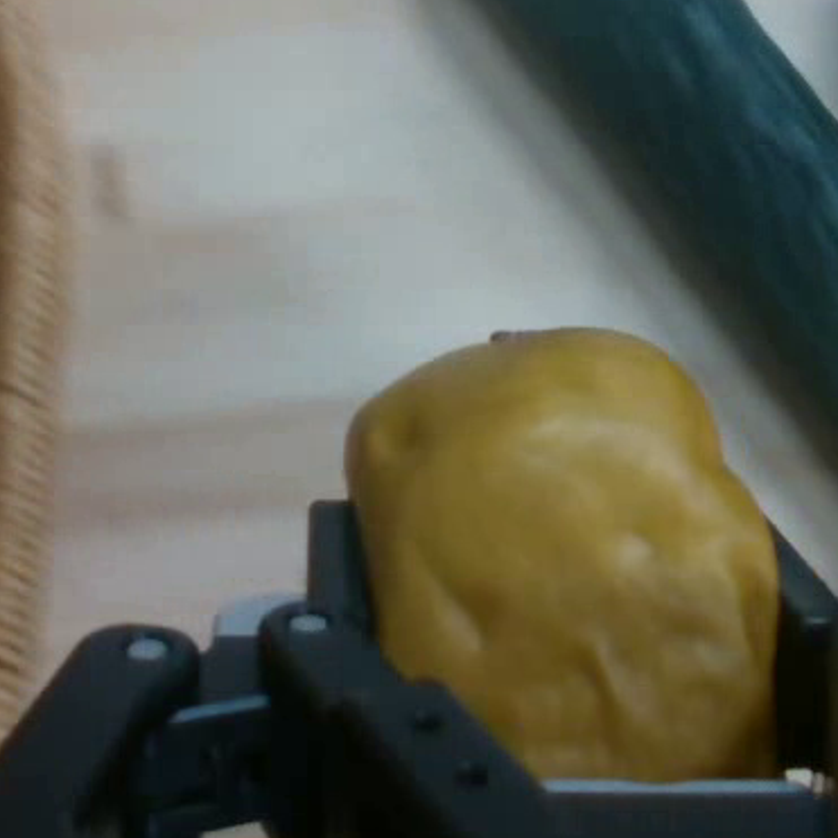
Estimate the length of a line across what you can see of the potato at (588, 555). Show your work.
Physical size ≈ 4.4 cm
Edges: (367, 555), (775, 555)
Size in the image = 775 − 367 = 408 px
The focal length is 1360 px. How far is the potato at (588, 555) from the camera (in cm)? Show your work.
Distance from the camera = focal length × physical size ÷ size in the image = 1360 × 4.4 ÷ 408 = 14.7 cm
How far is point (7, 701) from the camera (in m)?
0.246
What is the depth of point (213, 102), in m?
0.332
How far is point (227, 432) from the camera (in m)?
0.308
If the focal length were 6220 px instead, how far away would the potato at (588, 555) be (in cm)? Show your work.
Distance from the camera = focal length × physical size ÷ size in the image = 6220 × 4.4 ÷ 408 = 67.1 cm
